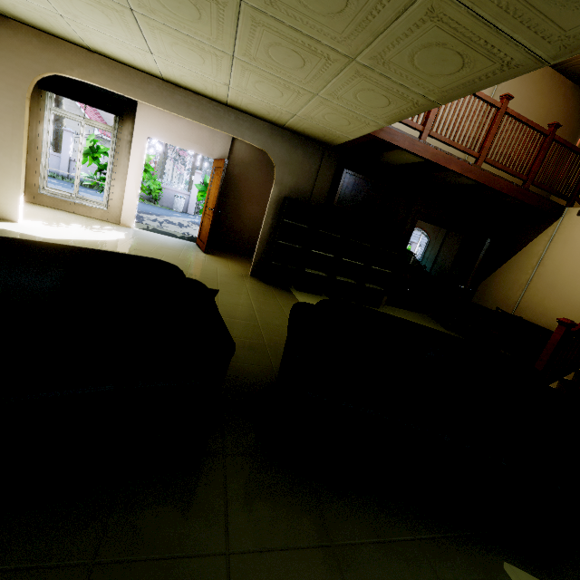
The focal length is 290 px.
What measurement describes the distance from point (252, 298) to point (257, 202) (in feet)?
12.6

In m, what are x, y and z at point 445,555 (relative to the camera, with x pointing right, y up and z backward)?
(0.80, -1.37, -1.50)

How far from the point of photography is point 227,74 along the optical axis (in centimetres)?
365

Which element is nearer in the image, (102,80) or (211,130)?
(102,80)

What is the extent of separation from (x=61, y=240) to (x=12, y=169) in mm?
1328

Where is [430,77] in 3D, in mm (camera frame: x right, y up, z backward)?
(1179, 1789, -2441)

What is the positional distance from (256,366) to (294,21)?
2.86m

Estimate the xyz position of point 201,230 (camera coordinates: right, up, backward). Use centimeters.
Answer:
(-218, 147, -716)

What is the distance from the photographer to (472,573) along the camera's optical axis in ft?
4.75

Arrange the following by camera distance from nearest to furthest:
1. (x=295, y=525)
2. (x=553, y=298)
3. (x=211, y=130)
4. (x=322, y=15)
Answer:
(x=295, y=525) → (x=322, y=15) → (x=553, y=298) → (x=211, y=130)

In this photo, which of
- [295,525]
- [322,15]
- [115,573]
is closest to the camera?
[115,573]

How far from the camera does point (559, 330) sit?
3.37 metres

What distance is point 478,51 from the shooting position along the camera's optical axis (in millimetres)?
1987

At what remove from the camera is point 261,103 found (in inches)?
170

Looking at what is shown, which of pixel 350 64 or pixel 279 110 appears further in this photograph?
pixel 279 110

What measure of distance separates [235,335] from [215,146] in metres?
5.50

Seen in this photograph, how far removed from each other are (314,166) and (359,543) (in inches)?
216

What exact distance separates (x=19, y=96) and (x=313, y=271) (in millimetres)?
5333

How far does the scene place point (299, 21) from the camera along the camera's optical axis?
2242 millimetres

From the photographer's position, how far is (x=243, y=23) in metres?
2.49

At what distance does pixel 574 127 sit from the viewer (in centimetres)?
666

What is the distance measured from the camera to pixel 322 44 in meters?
2.45

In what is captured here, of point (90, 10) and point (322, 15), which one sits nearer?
point (322, 15)
